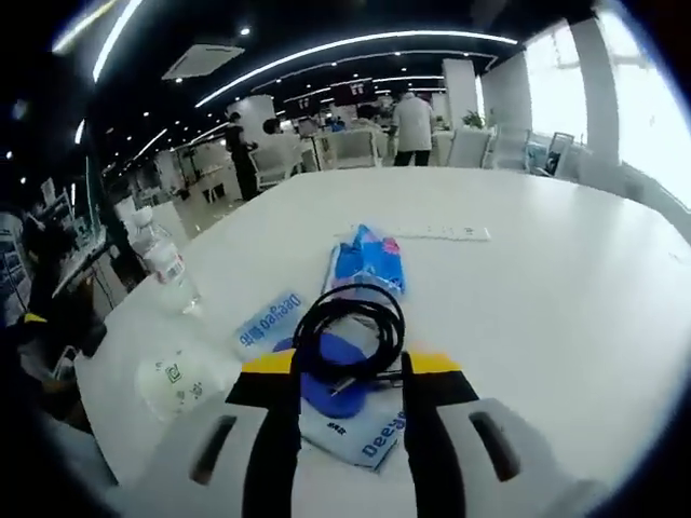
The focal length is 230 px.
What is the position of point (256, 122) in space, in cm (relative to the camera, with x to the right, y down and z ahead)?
(-250.8, -356.0, 502.7)

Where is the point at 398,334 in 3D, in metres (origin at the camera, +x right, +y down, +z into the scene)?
(0.046, 0.075, 0.202)

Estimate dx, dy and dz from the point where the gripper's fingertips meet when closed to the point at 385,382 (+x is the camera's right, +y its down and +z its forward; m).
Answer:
(0.020, 0.056, 0.046)

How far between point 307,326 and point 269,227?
0.367 meters

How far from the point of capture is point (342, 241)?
418mm

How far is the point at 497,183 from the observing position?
0.603m

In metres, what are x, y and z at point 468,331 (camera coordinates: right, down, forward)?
(0.127, 0.083, 0.212)

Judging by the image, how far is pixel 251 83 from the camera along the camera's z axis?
4.015 metres

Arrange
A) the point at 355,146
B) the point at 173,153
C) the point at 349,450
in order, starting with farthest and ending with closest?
the point at 173,153 > the point at 355,146 > the point at 349,450

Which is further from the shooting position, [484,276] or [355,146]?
[355,146]

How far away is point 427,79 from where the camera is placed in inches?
171.17

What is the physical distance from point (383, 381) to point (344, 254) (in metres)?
0.218

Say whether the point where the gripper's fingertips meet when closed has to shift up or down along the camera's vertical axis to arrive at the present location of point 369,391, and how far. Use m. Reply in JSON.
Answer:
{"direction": "down", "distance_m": 0.063}

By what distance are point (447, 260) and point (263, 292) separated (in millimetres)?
279

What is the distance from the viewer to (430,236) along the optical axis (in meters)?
0.388

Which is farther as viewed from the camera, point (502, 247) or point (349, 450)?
point (502, 247)

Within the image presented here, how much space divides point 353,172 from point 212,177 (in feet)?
16.589

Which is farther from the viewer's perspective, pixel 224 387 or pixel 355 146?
pixel 355 146

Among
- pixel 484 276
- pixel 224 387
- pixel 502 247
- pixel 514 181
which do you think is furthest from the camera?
pixel 514 181

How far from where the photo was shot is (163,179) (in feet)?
14.113

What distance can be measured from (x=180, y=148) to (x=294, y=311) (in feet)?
22.531

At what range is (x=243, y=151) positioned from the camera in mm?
2952

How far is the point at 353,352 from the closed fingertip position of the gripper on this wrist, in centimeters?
8.5

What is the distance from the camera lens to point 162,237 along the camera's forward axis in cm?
24.8

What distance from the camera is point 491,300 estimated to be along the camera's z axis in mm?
239

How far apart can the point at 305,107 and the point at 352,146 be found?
1715mm

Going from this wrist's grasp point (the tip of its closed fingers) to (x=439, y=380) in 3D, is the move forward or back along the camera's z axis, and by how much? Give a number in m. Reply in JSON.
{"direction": "back", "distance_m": 0.051}
